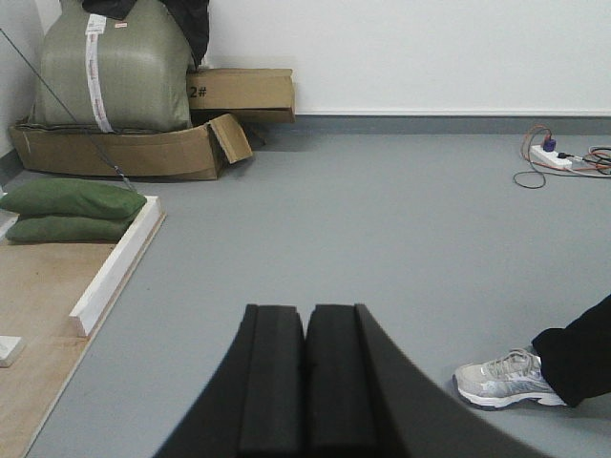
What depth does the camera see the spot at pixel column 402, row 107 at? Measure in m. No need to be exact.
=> 2.5 metres.
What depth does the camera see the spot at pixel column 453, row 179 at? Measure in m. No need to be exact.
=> 2.1 metres.
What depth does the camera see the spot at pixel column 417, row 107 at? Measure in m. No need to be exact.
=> 2.5 metres.
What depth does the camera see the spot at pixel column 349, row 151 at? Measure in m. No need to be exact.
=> 2.4 metres.
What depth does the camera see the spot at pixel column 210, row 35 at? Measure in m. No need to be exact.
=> 2.3 metres.
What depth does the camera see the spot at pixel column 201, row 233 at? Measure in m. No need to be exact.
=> 1.8 metres.
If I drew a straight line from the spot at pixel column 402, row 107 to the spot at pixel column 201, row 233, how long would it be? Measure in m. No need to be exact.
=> 1.3 metres.
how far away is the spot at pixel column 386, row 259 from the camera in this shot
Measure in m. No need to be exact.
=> 1.6 metres.
